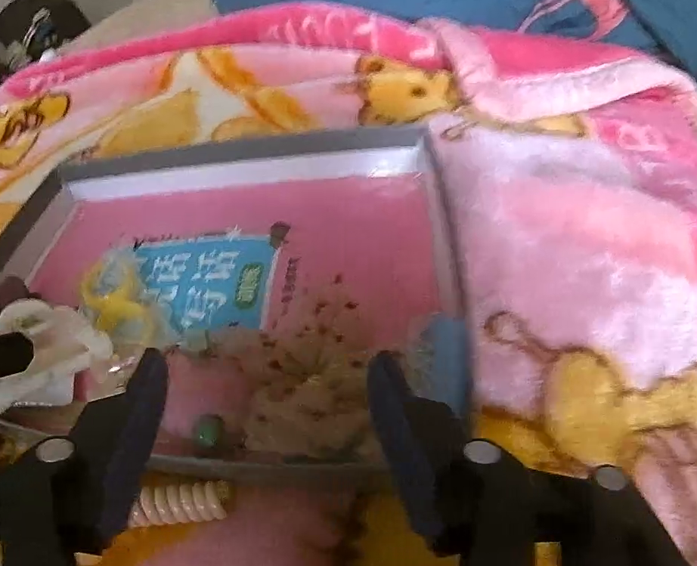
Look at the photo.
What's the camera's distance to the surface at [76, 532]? 6 centimetres
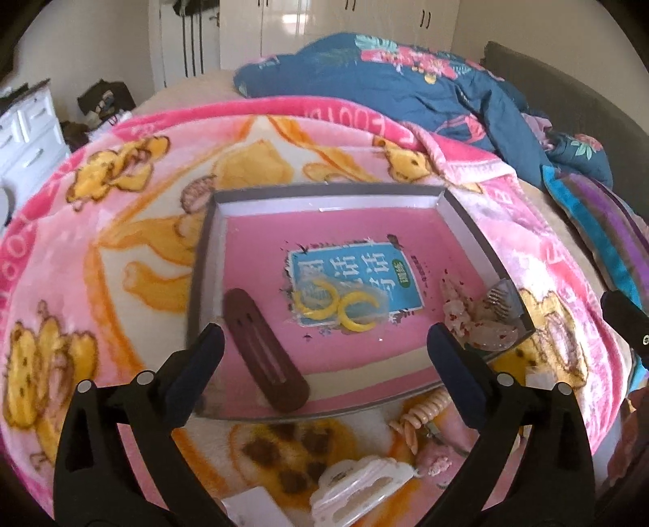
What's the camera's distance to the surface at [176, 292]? 21 centimetres
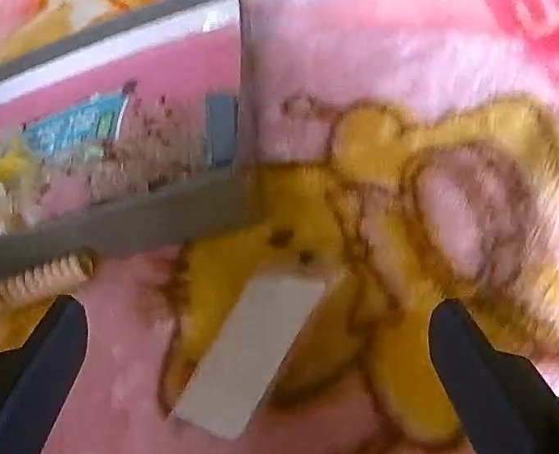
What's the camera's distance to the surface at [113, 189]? 24 centimetres
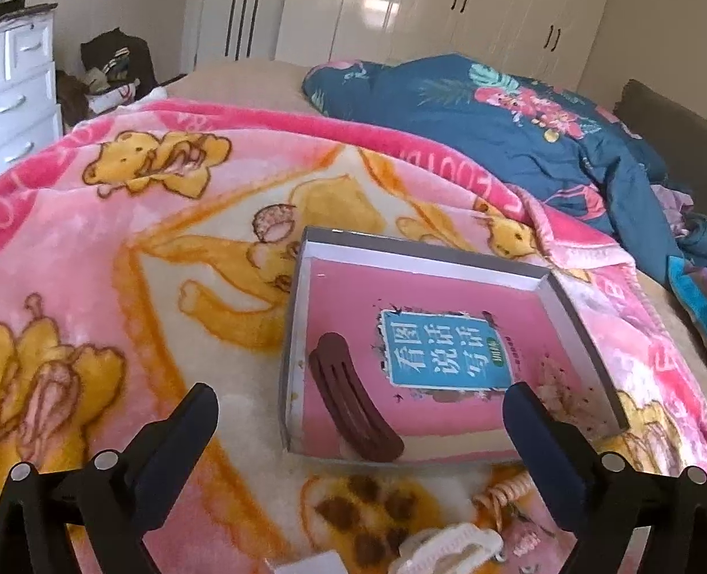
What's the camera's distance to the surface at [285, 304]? 31 centimetres
